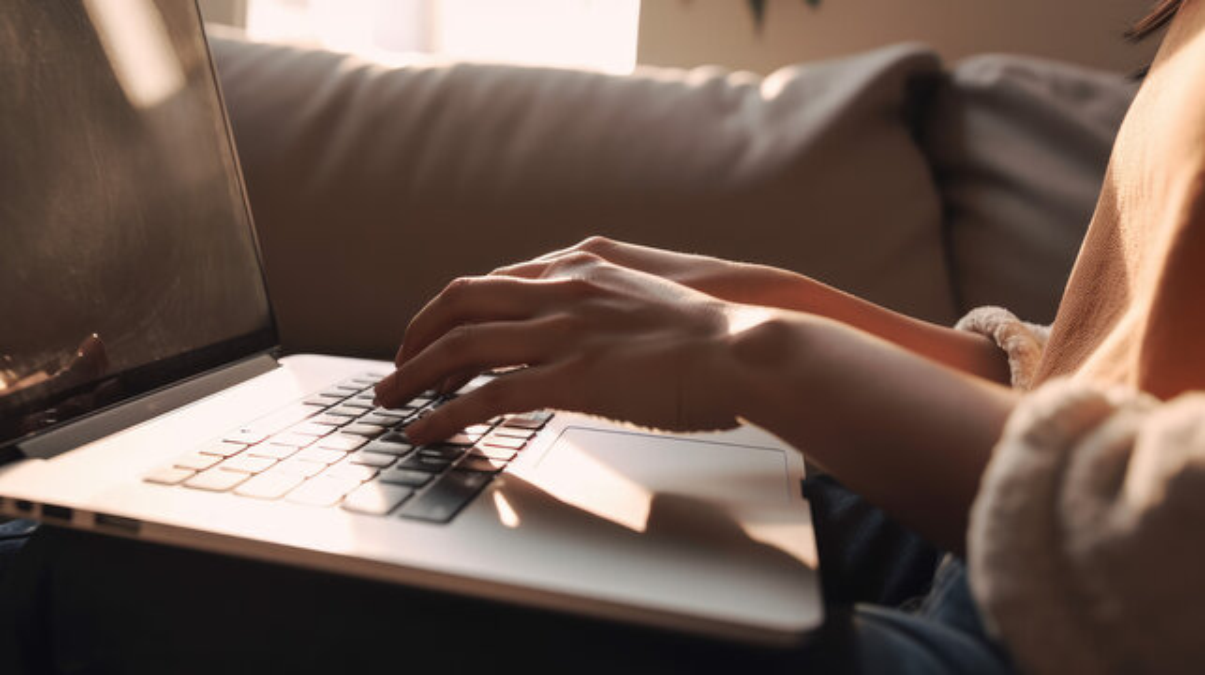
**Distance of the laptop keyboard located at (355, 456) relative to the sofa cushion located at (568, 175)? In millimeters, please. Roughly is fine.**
436 millimeters or so.

